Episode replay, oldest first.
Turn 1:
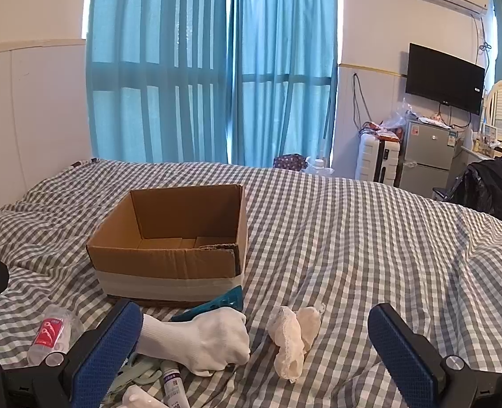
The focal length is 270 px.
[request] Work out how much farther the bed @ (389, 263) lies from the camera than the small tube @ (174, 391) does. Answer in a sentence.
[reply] It's 17.3 centimetres farther away.
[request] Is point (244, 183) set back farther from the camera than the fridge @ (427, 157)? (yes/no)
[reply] No
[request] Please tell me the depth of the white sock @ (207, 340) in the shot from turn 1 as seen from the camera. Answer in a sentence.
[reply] The white sock @ (207, 340) in the shot from turn 1 sits about 26.5 centimetres away.
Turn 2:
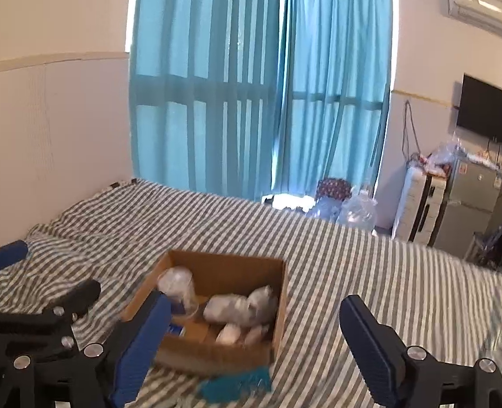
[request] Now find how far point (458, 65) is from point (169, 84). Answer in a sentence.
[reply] They're about 205.8 centimetres apart.
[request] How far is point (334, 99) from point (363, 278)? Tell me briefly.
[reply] Estimated: 199.5 centimetres.
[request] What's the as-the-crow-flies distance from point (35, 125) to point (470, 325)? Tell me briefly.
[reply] approx 117.8 centimetres
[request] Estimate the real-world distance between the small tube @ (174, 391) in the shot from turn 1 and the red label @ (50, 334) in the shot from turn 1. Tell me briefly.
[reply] Approximately 16.6 centimetres.
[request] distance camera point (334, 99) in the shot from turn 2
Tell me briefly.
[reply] 214.6 centimetres from the camera.
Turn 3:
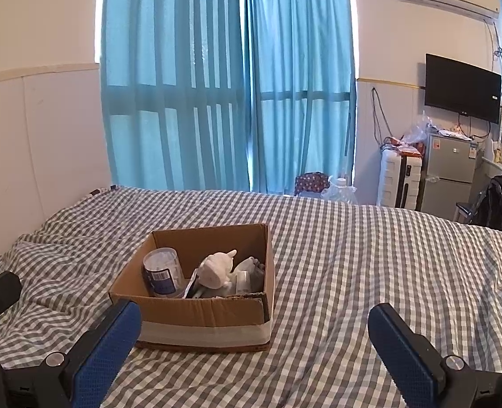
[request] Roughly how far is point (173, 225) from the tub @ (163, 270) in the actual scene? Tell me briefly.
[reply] About 23.0 centimetres, straight-line.
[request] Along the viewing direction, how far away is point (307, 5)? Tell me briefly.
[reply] Roughly 189.4 centimetres from the viewpoint.
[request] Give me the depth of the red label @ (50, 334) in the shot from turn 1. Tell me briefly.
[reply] Somewhere near 23.3 centimetres.
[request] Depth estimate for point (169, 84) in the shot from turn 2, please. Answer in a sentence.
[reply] I'd say 112.4 centimetres.
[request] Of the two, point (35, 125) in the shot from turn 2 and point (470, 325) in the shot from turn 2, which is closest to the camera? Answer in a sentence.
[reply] Point (470, 325) in the shot from turn 2 is closer.
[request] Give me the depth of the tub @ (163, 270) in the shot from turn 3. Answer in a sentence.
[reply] That's 41.0 centimetres.
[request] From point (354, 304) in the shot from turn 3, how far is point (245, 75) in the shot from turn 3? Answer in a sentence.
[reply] The distance is about 223.5 centimetres.
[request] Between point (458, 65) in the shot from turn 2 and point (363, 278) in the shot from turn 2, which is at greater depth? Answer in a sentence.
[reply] Point (458, 65) in the shot from turn 2 is further.
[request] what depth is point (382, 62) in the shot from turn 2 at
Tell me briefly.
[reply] Maybe 183.2 centimetres.
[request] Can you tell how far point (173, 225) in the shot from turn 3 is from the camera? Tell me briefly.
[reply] Looks like 63.0 centimetres.
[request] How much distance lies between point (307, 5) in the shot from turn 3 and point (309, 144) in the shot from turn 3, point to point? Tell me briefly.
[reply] Roughly 130.4 centimetres.
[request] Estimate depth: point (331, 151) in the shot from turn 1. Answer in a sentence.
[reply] Point (331, 151) in the shot from turn 1 sits about 228.0 centimetres away.
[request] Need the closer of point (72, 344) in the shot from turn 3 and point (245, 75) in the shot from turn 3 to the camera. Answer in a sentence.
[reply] It's point (72, 344) in the shot from turn 3.
